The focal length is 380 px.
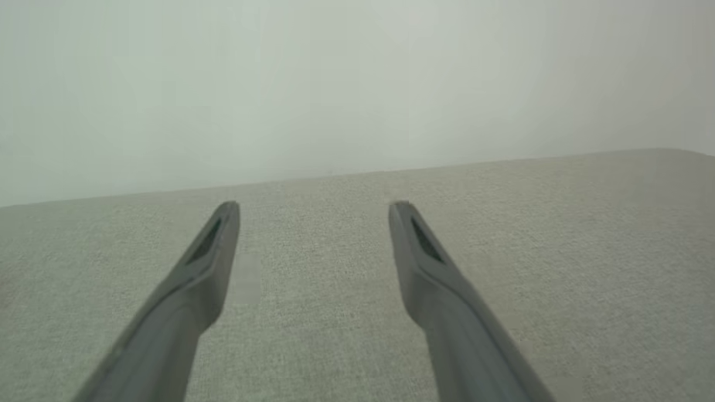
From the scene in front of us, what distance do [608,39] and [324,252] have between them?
0.59 m

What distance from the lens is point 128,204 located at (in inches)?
13.11

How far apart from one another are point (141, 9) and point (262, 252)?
344 millimetres

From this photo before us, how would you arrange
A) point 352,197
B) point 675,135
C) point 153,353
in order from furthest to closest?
point 675,135 > point 352,197 > point 153,353

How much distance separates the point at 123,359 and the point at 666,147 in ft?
3.00

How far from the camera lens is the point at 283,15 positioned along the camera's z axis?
1.478 feet

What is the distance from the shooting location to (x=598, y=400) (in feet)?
0.66

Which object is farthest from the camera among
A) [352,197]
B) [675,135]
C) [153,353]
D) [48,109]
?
[675,135]

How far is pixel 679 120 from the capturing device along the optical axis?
0.72 meters

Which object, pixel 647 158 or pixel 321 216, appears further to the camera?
pixel 647 158

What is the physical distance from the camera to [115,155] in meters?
0.46

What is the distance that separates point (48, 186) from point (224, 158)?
0.24 m

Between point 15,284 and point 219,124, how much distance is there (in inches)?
12.09

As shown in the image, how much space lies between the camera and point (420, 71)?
1.768 ft

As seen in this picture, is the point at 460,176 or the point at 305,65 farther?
the point at 305,65

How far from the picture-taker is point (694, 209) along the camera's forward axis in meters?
0.39

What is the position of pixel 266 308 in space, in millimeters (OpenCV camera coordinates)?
(-55, 64, 227)

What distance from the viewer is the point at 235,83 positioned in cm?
47.0

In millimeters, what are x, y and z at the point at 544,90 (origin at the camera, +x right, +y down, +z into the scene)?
(286, -172, 612)

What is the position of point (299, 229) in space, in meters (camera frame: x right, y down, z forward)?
(-0.047, 0.023, 0.303)

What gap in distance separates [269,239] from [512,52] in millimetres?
471

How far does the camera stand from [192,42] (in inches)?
17.00

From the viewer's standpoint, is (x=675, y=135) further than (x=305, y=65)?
Yes
